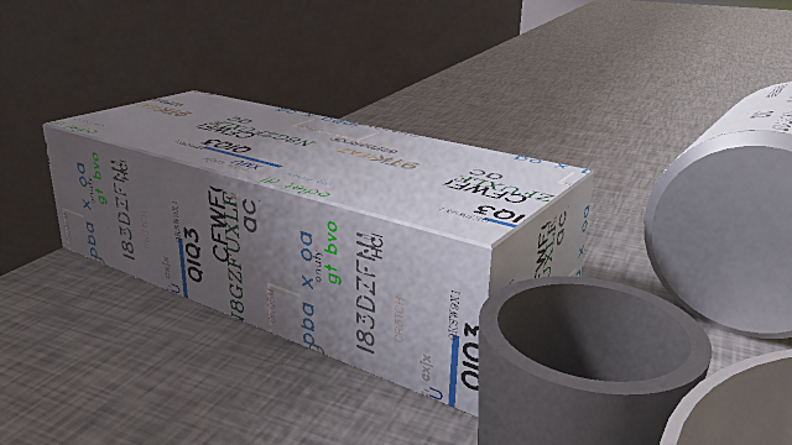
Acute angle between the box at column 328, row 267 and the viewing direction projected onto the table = 57°
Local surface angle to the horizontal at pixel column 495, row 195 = 0°
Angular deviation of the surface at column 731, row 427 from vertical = 17°
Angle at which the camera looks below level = 23°
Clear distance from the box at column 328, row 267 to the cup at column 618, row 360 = 4 mm
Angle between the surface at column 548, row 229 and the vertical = 0°
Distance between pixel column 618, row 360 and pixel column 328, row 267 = 89 mm
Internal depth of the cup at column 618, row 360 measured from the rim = 42 mm
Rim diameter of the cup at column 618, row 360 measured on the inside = 45 mm
